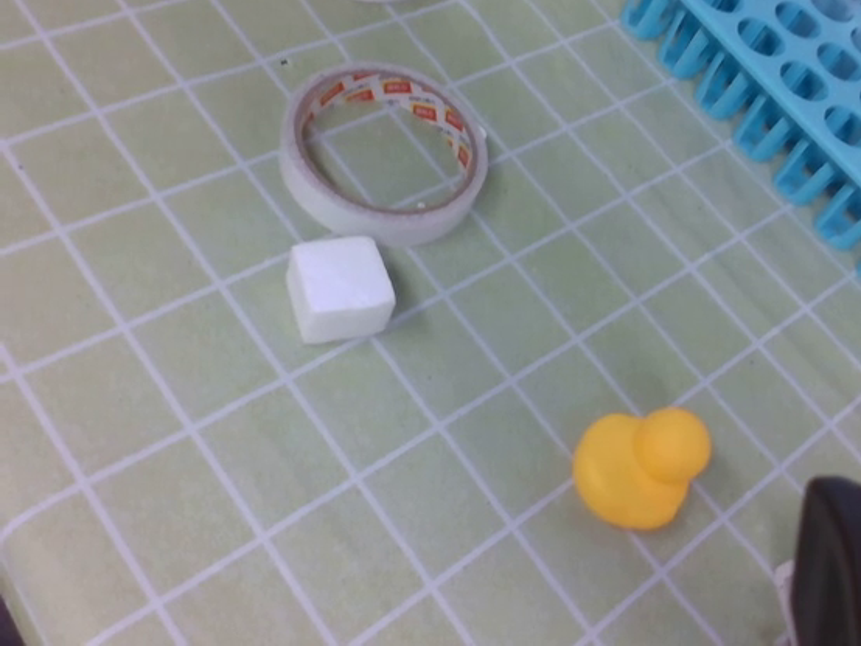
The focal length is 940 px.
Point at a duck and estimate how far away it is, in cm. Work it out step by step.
Position in the image: (637, 463)
Edge pixels: (602, 519), (672, 407)
Size in pixels = √((672 - 602)² + (519 - 407)²) = 132 px
Actual size ≈ 5.3 cm
Distance from the camera = focal length · actual size / size in pixels = 940 · 5.3 / 132 = 37.7 cm
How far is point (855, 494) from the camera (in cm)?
10.6
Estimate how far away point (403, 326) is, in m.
0.398
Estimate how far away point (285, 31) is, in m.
0.466
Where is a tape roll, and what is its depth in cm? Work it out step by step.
Position in the image: (364, 83)
Edge pixels: (282, 129), (484, 178)
Size in pixels = √((484 - 282)² + (178 - 129)²) = 208 px
Actual size ≈ 9.3 cm
Distance from the camera = focal length · actual size / size in pixels = 940 · 9.3 / 208 = 42.0 cm
